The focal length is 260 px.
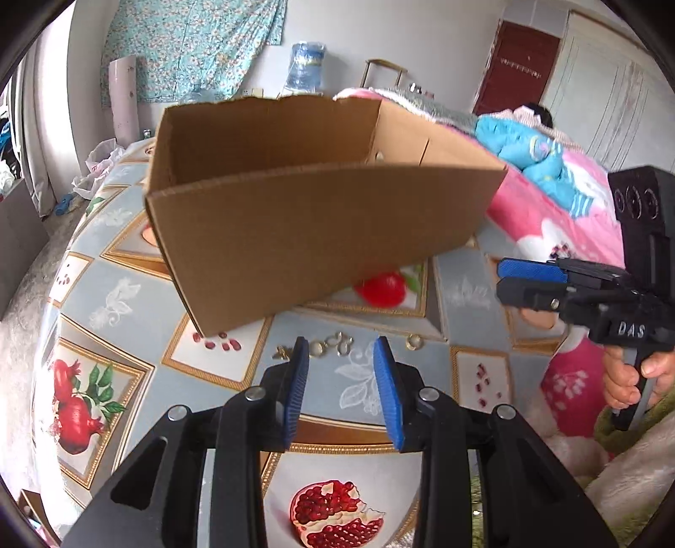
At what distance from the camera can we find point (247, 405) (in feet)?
0.228

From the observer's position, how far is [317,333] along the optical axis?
17.4 cm

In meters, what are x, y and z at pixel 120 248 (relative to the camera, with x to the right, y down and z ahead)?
(-0.211, -0.034, 0.185)

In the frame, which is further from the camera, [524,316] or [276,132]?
[276,132]

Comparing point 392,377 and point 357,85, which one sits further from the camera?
point 357,85

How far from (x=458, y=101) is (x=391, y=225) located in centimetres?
294.6

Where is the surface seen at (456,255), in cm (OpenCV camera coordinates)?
(12.9, -3.1, 26.1)

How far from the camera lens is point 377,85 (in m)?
1.720

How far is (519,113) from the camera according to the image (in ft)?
2.502

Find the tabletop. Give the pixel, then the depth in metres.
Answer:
[473, 291], 0.230 metres

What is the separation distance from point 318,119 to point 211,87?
68.60 inches

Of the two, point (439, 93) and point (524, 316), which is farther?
point (439, 93)

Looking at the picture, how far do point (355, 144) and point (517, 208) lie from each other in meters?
0.289

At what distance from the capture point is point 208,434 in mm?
63

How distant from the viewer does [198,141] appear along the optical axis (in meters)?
0.222

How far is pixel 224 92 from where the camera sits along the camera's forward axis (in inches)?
52.33

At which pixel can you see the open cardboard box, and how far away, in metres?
(312, 236), 0.136 metres

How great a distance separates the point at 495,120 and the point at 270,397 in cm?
115.6

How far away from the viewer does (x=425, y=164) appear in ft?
0.437
